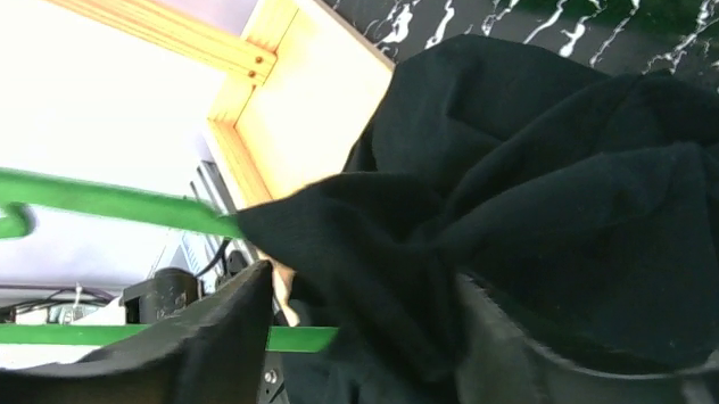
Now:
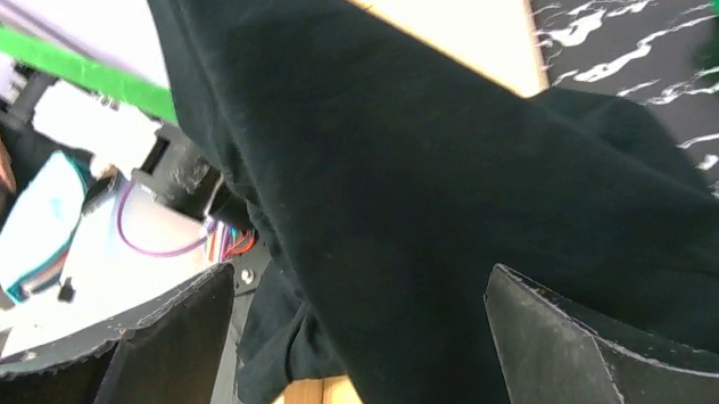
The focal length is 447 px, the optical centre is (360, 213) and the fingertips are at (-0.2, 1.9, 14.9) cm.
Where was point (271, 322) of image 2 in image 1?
[312, 395]
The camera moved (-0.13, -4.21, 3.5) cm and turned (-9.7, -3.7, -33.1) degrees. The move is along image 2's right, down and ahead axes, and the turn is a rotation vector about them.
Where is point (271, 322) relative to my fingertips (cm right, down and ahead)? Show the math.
In image 1: (312, 395)
Lens distortion: small
Without the rotation = (312, 395) rotated by (9.7, 3.7, 33.1) degrees = (275, 270)
Disparity in y = 270 − 322 = -52 px
Pixels from centre = 270 − 213 = 57 px
Depth = (focal length × move down − pixels from centre × move ahead) ÷ disparity = (447 × (-4.21) − 57 × 3.5) ÷ (-52) = (-1881.87 − 199.5) ÷ (-52) = -2081.37 ÷ (-52) = 40.0 cm
Right of the camera = (x − centre x) × depth ÷ focal length = (271 − 360) × 40.0 ÷ 447 = -8.0 cm
Down from the camera = (y − centre y) × depth ÷ focal length = (322 − 213) × 40.0 ÷ 447 = 9.8 cm
From the fingertips = (right, down, depth) − fingertips = (-8.0, 9.8, 40.0) − (-0.2, 1.9, 14.9) = (-7.8, 7.9, 25.1) cm
Between the fingers? no
